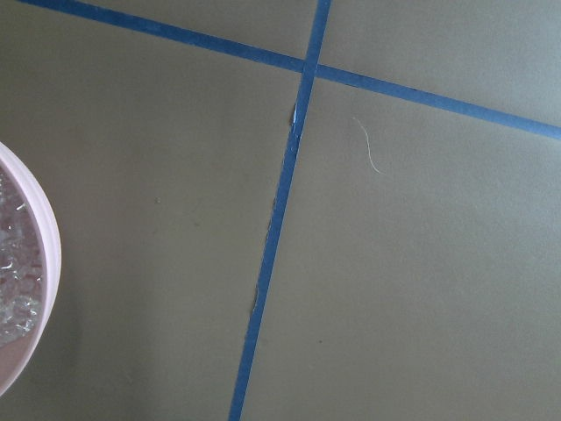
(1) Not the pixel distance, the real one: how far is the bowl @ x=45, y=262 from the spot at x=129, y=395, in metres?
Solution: 0.167 metres
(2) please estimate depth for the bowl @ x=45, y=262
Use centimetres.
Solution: 21.8 centimetres
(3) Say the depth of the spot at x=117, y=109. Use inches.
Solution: 11.8 inches
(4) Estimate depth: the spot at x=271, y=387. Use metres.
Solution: 0.347 metres
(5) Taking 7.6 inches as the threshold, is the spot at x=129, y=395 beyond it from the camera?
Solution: yep
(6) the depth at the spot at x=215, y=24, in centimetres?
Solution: 30.2 centimetres
